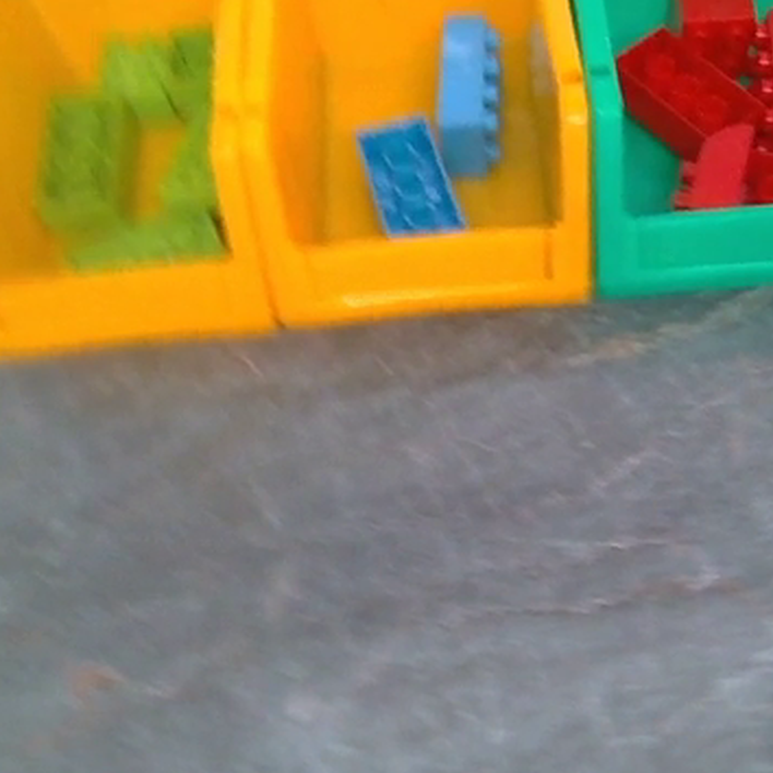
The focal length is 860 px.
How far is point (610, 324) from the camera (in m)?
0.354
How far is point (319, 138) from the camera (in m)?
0.382
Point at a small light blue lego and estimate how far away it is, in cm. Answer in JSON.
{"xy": [472, 73], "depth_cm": 36.0}
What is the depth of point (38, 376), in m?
0.360
